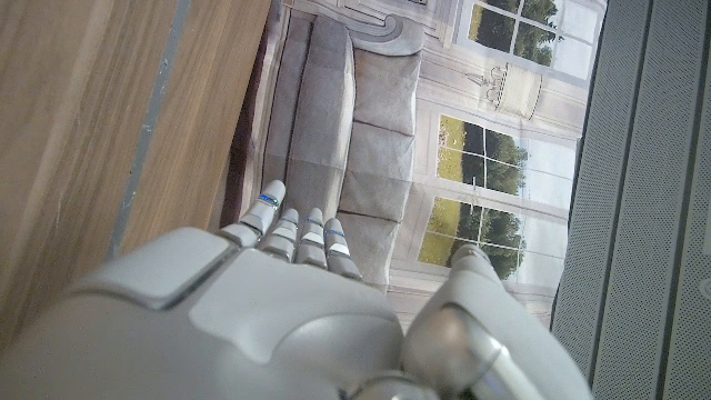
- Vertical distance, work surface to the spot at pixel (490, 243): 0.61 metres.
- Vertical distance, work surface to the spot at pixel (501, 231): 0.64 metres.
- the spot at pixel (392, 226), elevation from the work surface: 0.38 metres.
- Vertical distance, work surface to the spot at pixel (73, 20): 0.00 metres.
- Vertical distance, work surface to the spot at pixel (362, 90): 0.23 metres.
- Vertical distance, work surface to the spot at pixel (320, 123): 0.16 metres.
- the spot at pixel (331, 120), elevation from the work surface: 0.18 metres.
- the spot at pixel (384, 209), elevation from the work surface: 0.35 metres.
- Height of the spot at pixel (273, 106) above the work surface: 0.06 metres.
